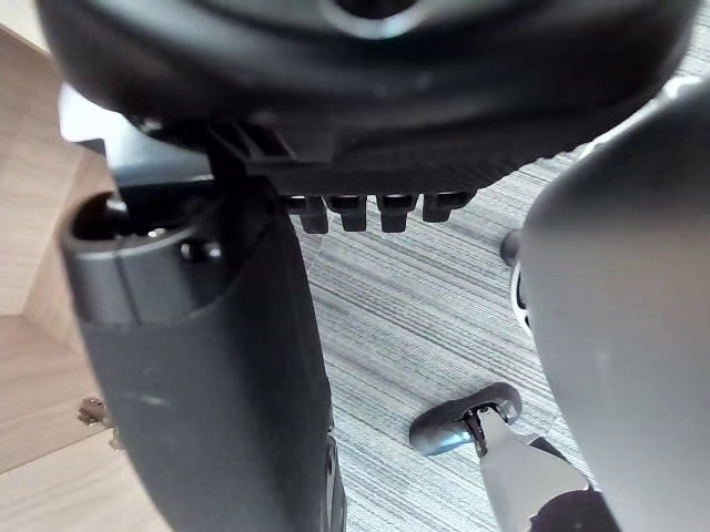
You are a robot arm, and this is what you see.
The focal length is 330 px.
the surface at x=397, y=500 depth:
58 centimeters
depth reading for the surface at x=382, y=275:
59 centimeters
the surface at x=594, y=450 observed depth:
11 centimeters
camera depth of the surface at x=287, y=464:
6 centimeters
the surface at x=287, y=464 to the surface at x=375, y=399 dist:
56 centimeters
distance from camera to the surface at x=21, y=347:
54 centimeters
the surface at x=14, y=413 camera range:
43 centimeters
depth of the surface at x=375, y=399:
59 centimeters
